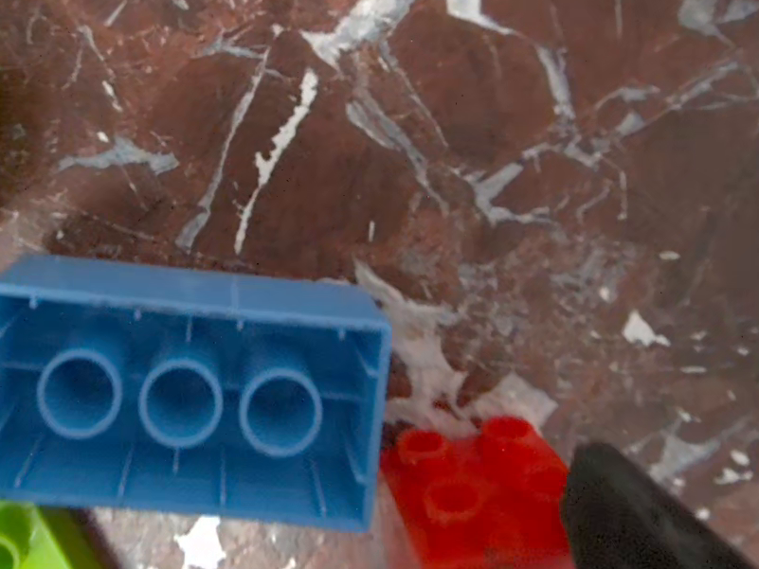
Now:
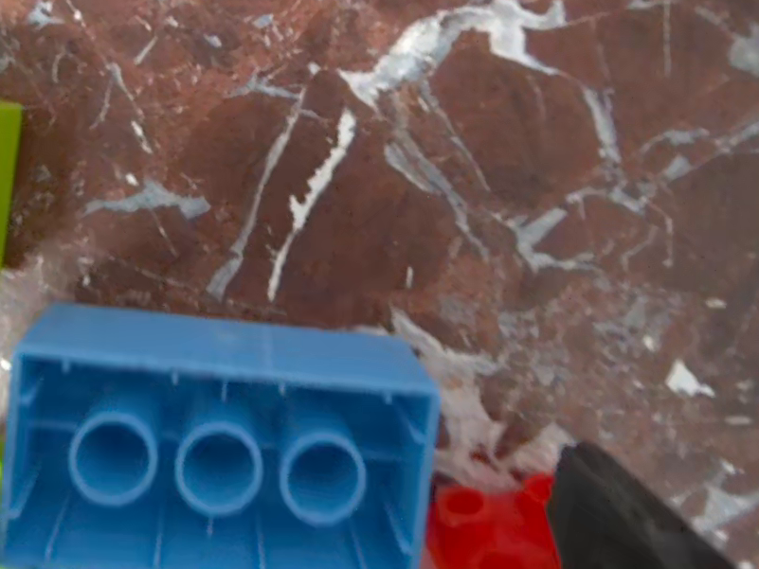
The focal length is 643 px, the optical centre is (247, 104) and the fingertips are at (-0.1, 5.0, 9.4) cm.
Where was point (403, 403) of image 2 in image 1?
[356, 339]
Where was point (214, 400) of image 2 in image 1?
[179, 341]
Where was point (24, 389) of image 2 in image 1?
out of view
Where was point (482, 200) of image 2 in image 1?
[441, 155]
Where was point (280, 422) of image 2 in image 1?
[243, 363]
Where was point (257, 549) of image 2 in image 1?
[219, 483]
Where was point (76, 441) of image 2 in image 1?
[44, 377]
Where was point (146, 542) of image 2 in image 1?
[112, 475]
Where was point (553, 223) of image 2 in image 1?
[510, 178]
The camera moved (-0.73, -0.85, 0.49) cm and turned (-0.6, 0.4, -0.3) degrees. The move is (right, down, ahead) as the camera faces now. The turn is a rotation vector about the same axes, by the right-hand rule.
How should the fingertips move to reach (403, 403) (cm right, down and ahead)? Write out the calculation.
Match in image 1: (356, 339)
Lens distortion: small
With the camera's turn undone = (356, 339) rotated by (0.6, -0.4, 0.3) degrees = (350, 332)
Disparity in y = 332 - 403 = -71 px
Pixels from centre = 332 - 104 = 228 px
Depth = (focal length · move down - pixels from centre · move ahead) / disparity = (643 · (-0.85) - 228 · 0.49) / (-71) = (-546.55 - 111.72) / (-71) = -658.27 / (-71) = 9.3 cm
Right of the camera ≈ 2.3 cm
Down from the camera ≈ 4.0 cm
Offset = (right, down, depth) - fingertips = (2.3, 4.0, 9.3) - (-0.1, 5.0, 9.4) = (2.4, -1.0, -0.1) cm
If I closed now, would that point be between the fingertips? maybe
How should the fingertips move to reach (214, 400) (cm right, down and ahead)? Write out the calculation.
Match in image 1: (179, 341)
Lens distortion: small
With the camera's turn undone = (179, 341) rotated by (0.6, -0.4, 0.3) degrees = (174, 333)
Disparity in y = 333 - 400 = -67 px
Pixels from centre = 333 - 104 = 229 px
Depth = (focal length · move down - pixels from centre · move ahead) / disparity = (643 · (-0.85) - 229 · 0.49) / (-67) = (-546.55 - 112.21) / (-67) = -658.76 / (-67) = 9.8 cm
Right of the camera ≈ -0.5 cm
Down from the camera ≈ 4.2 cm
Offset = (right, down, depth) - fingertips = (-0.5, 4.2, 9.8) - (-0.1, 5.0, 9.4) = (-0.4, -0.8, 0.4) cm
If I closed now, would that point be between the fingertips? maybe
